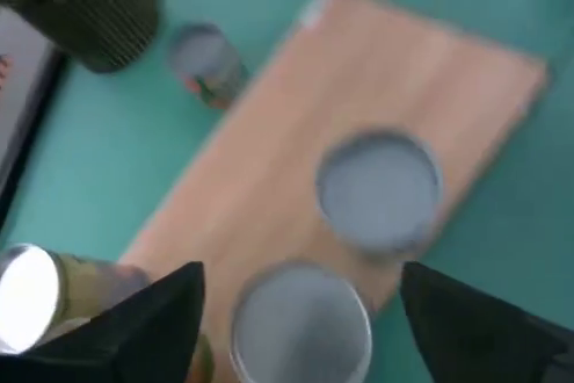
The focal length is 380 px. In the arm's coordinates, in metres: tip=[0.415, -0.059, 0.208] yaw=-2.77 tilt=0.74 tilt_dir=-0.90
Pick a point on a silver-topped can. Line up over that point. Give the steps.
Silver-topped can: at (46, 289)
Where the gripper would land: (333, 304)
Gap right in the picture ≈ -0.172 m
Gap up in the picture ≈ 0.014 m
Picture right, in the arm's axes = (cos(yaw), sin(yaw)) = (cos(-2.77), sin(-2.77)) = (-0.932, -0.363)
Picture up, in the arm's axes = (-sin(yaw), cos(yaw)) = (0.363, -0.932)
Move = gap right × picture right + gap up × picture up = -0.172 × (-0.932, -0.363) + 0.014 × (0.363, -0.932) = (0.165, 0.049) m
New position = tip + move = (0.415, -0.059) + (0.165, 0.049) = (0.580, -0.010) m
Length of the move = √(0.165² + 0.049²) = 0.172 m
Lined up to begin with (within 0.02 m)? 0.172 ≥ 0.02, so no
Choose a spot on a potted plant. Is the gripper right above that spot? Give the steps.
Potted plant: at (100, 29)
Where the gripper would land: (333, 304)
Gap right in the picture ≈ -0.232 m
Gap up in the picture ≈ 0.297 m
Picture right, in the arm's axes = (cos(yaw), sin(yaw)) = (cos(-2.77), sin(-2.77)) = (-0.932, -0.363)
Picture up, in the arm's axes = (-sin(yaw), cos(yaw)) = (0.363, -0.932)
Move = gap right × picture right + gap up × picture up = -0.232 × (-0.932, -0.363) + 0.297 × (0.363, -0.932) = (0.324, -0.193) m
New position = tip + move = (0.415, -0.059) + (0.324, -0.193) = (0.739, -0.252) m
Length of the move = √(0.324² + (-0.193)²) = 0.377 m
Lined up (within 0.02 m)? 0.377 ≥ 0.02, so no
